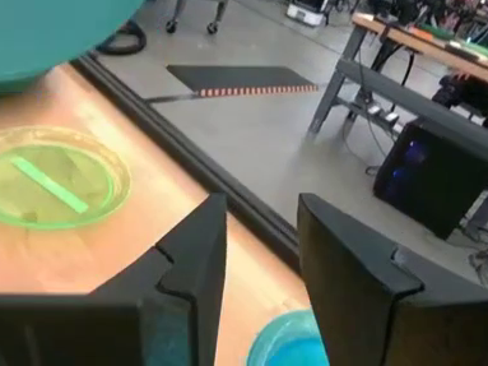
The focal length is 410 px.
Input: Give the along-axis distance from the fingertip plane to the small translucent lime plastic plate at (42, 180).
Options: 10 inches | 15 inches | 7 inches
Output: 10 inches
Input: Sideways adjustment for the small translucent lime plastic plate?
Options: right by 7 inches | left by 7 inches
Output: left by 7 inches
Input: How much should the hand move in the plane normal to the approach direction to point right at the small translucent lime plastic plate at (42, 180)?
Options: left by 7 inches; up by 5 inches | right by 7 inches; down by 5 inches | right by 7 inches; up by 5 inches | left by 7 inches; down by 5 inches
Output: left by 7 inches; down by 5 inches
